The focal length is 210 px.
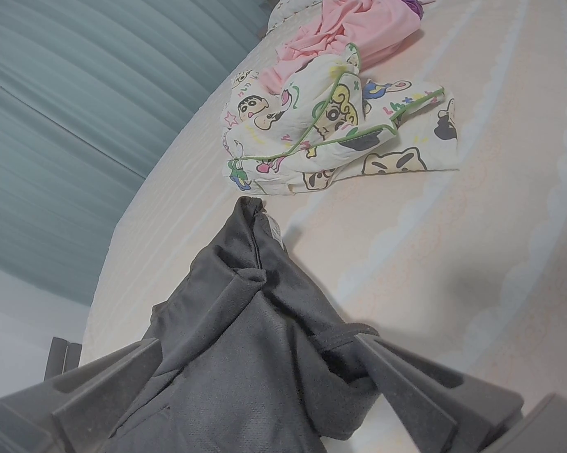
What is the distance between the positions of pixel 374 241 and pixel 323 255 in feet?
0.127

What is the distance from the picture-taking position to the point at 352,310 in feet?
0.412

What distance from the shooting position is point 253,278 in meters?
0.158

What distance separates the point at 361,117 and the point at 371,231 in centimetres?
9.6

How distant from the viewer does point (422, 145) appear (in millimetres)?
139

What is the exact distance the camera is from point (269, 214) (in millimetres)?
220

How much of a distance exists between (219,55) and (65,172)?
4.572 feet

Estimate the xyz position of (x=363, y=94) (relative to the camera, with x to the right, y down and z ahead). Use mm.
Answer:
(78, -122, 178)

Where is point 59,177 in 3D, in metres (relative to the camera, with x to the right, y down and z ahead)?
(-1.611, -0.390, 1.020)

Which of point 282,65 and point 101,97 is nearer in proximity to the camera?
point 282,65

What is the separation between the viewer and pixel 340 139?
0.148 meters

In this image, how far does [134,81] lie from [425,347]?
1717mm

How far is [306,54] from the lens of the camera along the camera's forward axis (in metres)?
0.251

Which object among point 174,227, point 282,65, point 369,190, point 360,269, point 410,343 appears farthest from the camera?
point 174,227

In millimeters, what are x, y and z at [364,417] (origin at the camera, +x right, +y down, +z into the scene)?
(45, 94, 82)

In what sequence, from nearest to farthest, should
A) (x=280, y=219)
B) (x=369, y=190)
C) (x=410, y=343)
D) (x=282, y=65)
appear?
1. (x=410, y=343)
2. (x=369, y=190)
3. (x=280, y=219)
4. (x=282, y=65)

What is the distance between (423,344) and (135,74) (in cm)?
172.2

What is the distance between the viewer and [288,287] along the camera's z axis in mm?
149

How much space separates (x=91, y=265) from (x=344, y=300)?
7.355 feet

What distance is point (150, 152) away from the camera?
1308 mm

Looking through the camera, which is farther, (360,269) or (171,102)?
(171,102)

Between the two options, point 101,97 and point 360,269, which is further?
point 101,97

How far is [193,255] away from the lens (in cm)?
28.1
